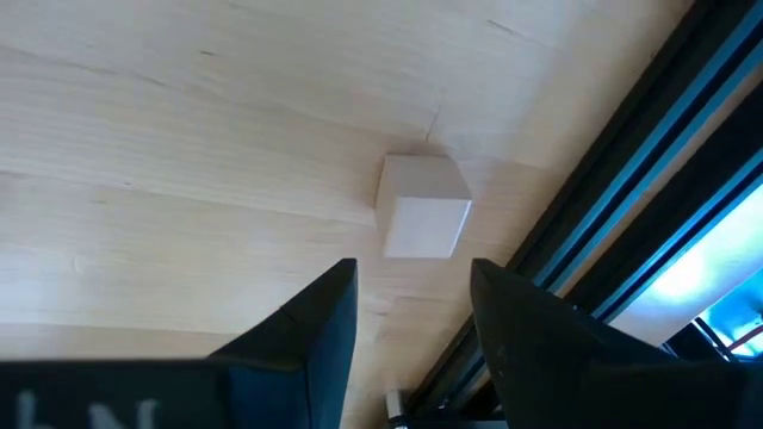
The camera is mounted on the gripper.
How far ahead, along the approach direction, is the pale tan cube at (423, 207) from the gripper fingers? Answer in centimetres.
3.5
how far is the pale tan cube at (423, 207) off the gripper centerline, left or right? Answer in centimetres.
right 0.5
Please tell me how far I should go up or down in the tool frame to center on the pale tan cube at (423, 207). Answer in centimetres.
up 0.9
